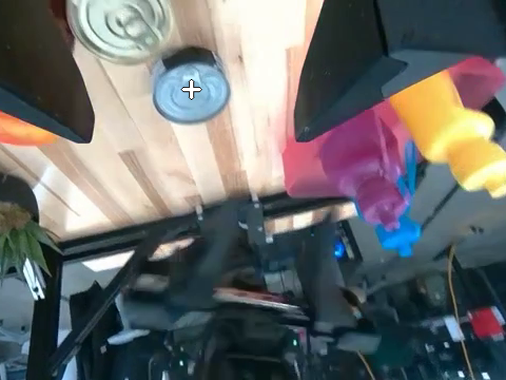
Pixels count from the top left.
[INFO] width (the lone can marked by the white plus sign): 0.084 metres.
